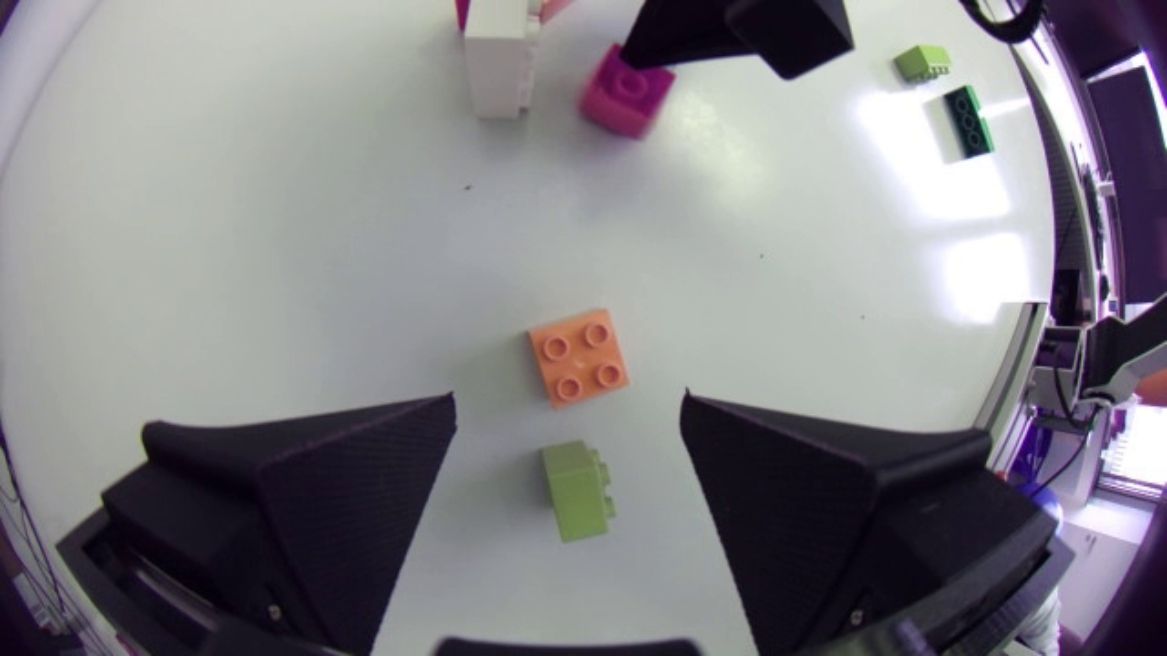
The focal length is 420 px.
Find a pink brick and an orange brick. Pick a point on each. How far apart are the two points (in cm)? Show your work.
Pink brick: pixel (626, 92), depth: about 14.7 cm
Orange brick: pixel (573, 343), depth: about 15.7 cm
Gap across the image: about 10.0 cm
Depth gap = 15.7 - 14.7 = 1.0 cm
Straight-line distance = sqrt(gap across the image^2 + depth gap^2) = sqrt(10.0^2 + 1.0^2) = 10.0 cm
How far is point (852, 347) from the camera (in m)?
0.194
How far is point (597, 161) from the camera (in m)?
0.175
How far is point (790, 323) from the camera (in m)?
0.188
